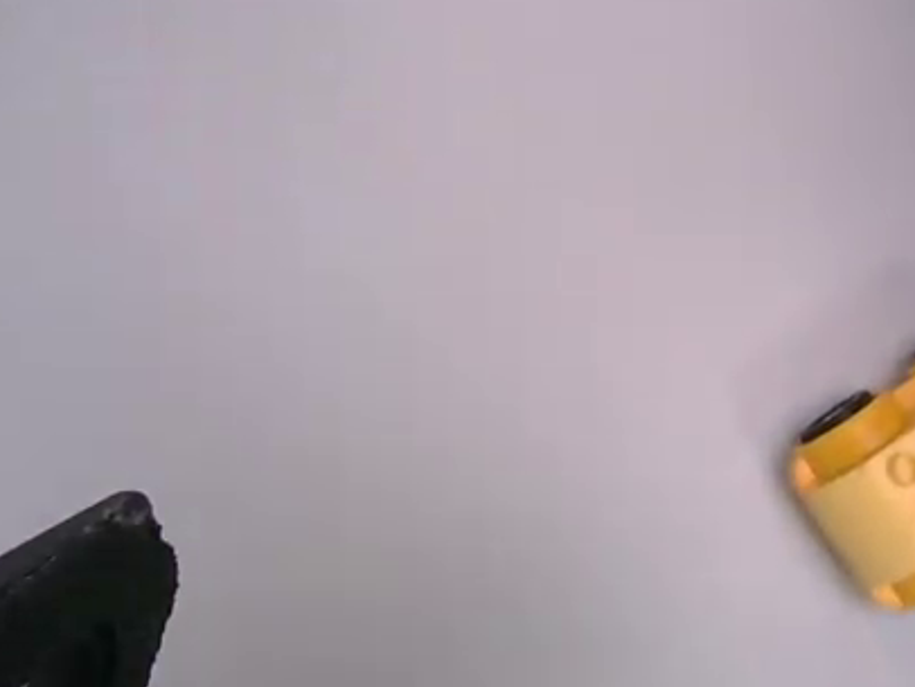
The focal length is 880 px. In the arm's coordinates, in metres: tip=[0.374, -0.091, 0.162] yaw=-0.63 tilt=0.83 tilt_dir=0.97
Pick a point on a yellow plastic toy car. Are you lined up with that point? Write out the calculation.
Yellow plastic toy car: at (913, 476)
Where the gripper would land if lowered vertically: (601, 559)
Gap right in the image ≈ 0.088 m
Gap up in the image ≈ 0.021 m
Image right, in the arm's axes = (cos(yaw), sin(yaw)) = (cos(-0.63), sin(-0.63)) = (0.808, -0.589)
Image up, in the arm's axes = (-sin(yaw), cos(yaw)) = (0.589, 0.808)
Move = gap right × image right + gap up × image up = 0.088 × (0.808, -0.589) + 0.021 × (0.589, 0.808) = (0.083, -0.035) m
Goal = tip + move = (0.374, -0.091) + (0.083, -0.035) = (0.457, -0.126) m
Distance to move = √(0.083² + (-0.035)²) = 0.090 m
Lined up (within 0.02 m)? 0.090 ≥ 0.02, so no
